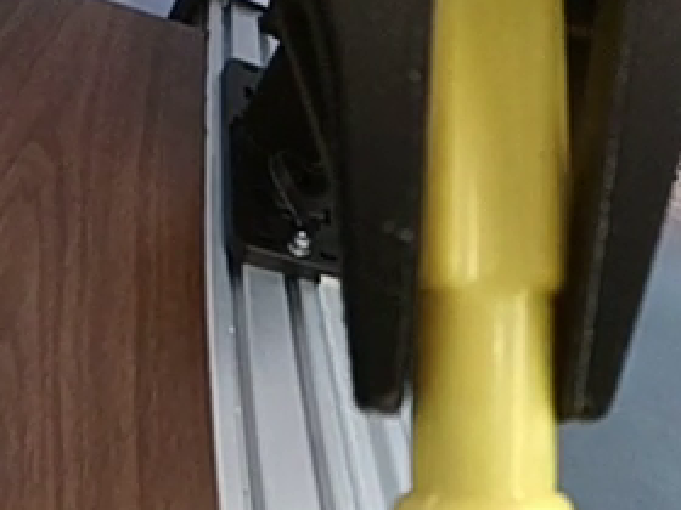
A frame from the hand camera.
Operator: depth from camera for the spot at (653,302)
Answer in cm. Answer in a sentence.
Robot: The spot at (653,302) has a depth from the camera of 58.2 centimeters.
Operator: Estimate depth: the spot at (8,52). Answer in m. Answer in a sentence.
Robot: Relative to the camera, the spot at (8,52) sits at a depth of 0.445 meters.
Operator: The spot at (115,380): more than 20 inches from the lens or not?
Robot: Nope.
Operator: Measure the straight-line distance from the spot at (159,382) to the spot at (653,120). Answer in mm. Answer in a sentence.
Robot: Between the spot at (159,382) and the spot at (653,120), the distance is 273 millimeters.
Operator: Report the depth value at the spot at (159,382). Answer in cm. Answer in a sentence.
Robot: From the viewpoint of this photo, the spot at (159,382) is 31.8 centimeters away.
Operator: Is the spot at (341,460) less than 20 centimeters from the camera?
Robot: Nope.
